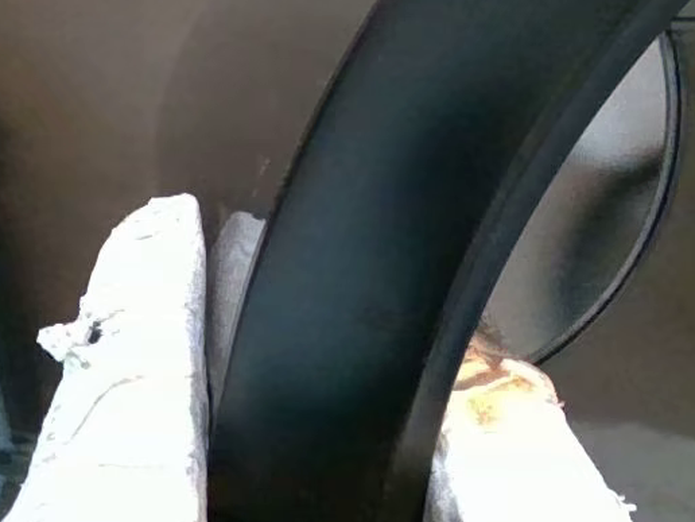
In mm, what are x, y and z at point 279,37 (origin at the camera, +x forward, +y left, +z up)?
(728, 59, 185)

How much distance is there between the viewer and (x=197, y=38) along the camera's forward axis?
737mm

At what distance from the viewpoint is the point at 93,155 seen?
0.757m

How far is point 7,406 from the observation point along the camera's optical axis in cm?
54.1

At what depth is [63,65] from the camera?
2.458 ft

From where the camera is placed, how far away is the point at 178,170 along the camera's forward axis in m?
0.750

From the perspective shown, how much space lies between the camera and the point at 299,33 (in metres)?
0.726

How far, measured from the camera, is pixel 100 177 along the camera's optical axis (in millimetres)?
759

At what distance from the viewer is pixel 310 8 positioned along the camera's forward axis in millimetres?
723

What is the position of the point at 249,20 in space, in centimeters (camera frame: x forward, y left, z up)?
(72.9, 8.4, 20.0)

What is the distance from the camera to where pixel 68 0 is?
74.1 cm
